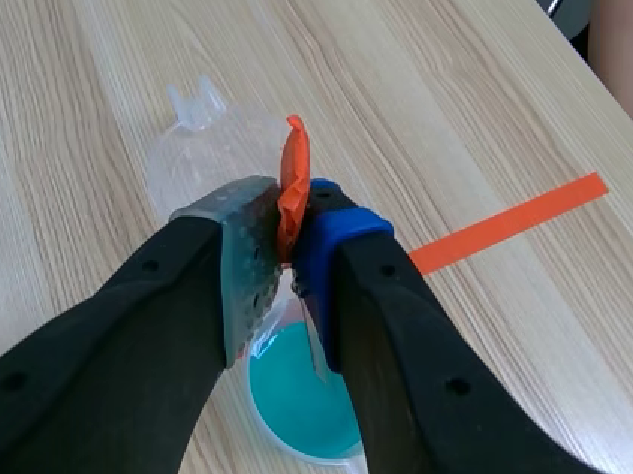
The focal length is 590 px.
Q: Depth reading at pixel column 425, row 398?
[a] 7 cm
[b] 4 cm
A: a
Q: Is pixel column 180, row 347 or is pixel column 521, row 298 the farther one from the camera?
[a] pixel column 180, row 347
[b] pixel column 521, row 298
A: b
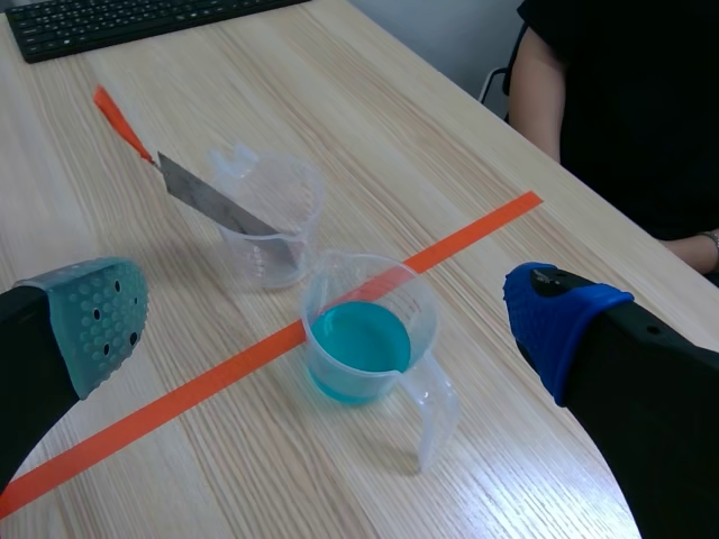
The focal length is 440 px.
Q: Depth reading at pixel column 646, row 282?
[a] 9 cm
[b] 44 cm
[c] 20 cm
A: b
